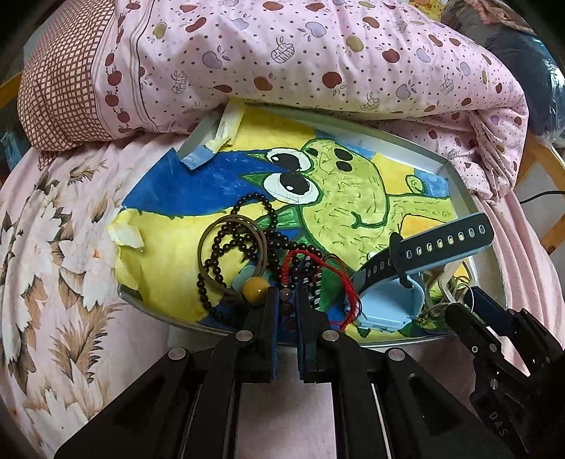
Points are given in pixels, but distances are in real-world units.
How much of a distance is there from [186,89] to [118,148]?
0.14 metres

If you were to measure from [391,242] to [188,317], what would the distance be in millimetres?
131

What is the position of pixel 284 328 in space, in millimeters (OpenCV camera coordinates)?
(1, 51, 116)

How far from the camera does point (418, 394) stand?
48 millimetres

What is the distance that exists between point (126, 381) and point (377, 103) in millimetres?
329

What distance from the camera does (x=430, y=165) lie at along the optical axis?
264mm

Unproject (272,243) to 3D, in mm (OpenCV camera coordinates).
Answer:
(-8, 4, 153)

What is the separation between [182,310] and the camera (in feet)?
0.42

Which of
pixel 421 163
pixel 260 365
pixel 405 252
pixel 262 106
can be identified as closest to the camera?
pixel 260 365

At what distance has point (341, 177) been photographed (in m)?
0.23

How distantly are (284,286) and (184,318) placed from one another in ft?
0.23

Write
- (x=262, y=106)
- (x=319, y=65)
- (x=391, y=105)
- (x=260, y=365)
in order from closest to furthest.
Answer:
(x=260, y=365)
(x=319, y=65)
(x=391, y=105)
(x=262, y=106)

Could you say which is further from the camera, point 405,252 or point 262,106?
point 262,106

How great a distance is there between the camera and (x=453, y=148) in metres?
0.27

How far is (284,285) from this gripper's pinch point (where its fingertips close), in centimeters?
1.1

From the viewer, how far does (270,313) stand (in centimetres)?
9.3

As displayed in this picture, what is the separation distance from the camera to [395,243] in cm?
9.9

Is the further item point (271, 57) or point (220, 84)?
point (220, 84)

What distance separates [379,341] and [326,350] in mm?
89

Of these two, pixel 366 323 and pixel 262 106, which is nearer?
pixel 366 323

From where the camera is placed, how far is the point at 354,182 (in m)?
0.23

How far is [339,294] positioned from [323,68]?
0.657ft

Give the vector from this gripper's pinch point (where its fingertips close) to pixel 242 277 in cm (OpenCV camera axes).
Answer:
(-2.7, -0.9, 0.9)

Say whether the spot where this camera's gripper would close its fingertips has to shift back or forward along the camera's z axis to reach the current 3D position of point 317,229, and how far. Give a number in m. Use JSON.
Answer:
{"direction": "forward", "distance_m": 0.054}

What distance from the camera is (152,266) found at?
5.05 inches

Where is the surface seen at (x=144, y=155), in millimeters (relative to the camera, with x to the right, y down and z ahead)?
(-164, -98, 205)

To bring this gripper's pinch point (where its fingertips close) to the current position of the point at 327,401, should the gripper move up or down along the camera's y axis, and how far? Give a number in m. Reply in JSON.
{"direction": "down", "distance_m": 0.072}
